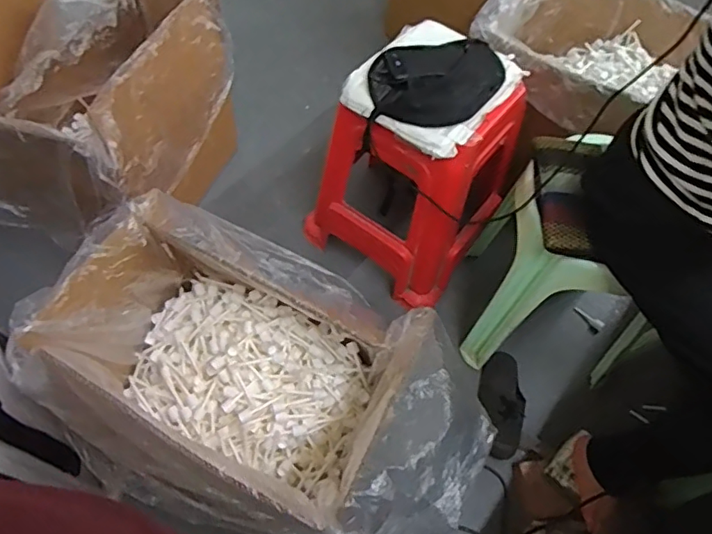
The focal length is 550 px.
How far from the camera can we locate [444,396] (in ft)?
2.261

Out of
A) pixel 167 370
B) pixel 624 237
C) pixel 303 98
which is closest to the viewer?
pixel 624 237

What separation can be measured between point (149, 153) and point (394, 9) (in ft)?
3.267

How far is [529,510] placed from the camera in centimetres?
104.2

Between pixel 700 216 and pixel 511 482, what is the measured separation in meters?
0.637

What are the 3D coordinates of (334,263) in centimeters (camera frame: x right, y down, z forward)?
(-5.2, -0.8, 133.8)

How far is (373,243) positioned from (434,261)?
0.141 metres

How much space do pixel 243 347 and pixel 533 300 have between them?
0.534 meters

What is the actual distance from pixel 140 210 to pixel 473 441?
0.582 meters

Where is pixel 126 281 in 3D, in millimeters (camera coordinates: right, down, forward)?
(-337, 22, 803)

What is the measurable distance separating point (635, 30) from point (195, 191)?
1.136 metres

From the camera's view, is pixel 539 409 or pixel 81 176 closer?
pixel 81 176

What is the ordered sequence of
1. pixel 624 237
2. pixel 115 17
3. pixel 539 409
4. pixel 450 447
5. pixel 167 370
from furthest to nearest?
1. pixel 539 409
2. pixel 115 17
3. pixel 167 370
4. pixel 624 237
5. pixel 450 447

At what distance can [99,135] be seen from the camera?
935mm

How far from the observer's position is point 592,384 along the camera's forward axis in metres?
1.194

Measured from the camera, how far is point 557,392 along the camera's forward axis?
4.243ft

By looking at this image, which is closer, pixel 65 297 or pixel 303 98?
pixel 65 297

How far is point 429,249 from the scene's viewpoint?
116.3 cm

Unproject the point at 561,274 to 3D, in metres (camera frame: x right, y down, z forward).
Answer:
(0.355, 0.014, 0.942)

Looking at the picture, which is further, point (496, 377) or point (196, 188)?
point (196, 188)

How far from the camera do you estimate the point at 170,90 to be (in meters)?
1.098

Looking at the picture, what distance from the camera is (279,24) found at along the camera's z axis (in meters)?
1.857

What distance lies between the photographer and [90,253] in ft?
2.489
